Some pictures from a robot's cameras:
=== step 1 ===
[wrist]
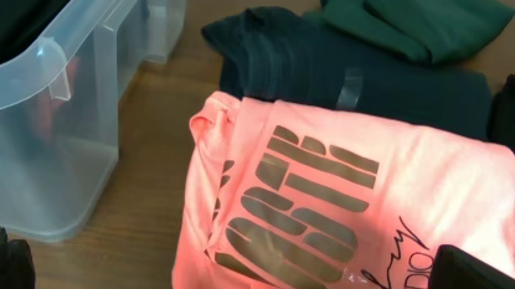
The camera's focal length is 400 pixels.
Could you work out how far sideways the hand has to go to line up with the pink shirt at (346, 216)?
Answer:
58 mm right to line up with the pink shirt at (346, 216).
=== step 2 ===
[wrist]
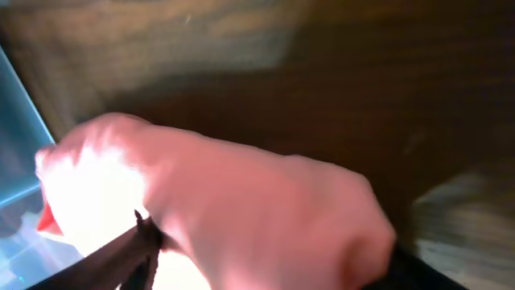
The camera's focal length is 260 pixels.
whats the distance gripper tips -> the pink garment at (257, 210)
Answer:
31 mm away.
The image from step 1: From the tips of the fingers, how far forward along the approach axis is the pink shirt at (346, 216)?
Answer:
94 mm ahead.
